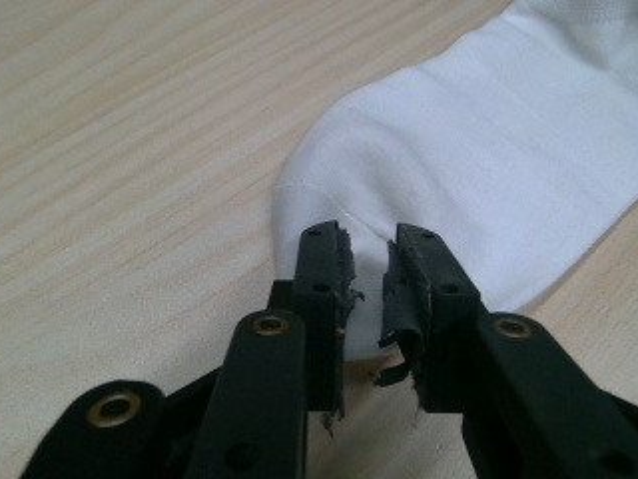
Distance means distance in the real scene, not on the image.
The distance separating the spot at x=170, y=226 and the spot at x=497, y=42 is roughly 13 centimetres.
The depth of the spot at x=240, y=264 is 12 centimetres.
The distance from the camera to the spot at x=170, y=226 is 12 centimetres.
In camera coordinates, the spot at x=310, y=262 has a depth of 8 centimetres.
The spot at x=136, y=228 has a depth from the camera of 12 centimetres.
Comparing the spot at x=282, y=194 and the spot at x=497, y=42, the smaller distance from the camera belongs to the spot at x=282, y=194.
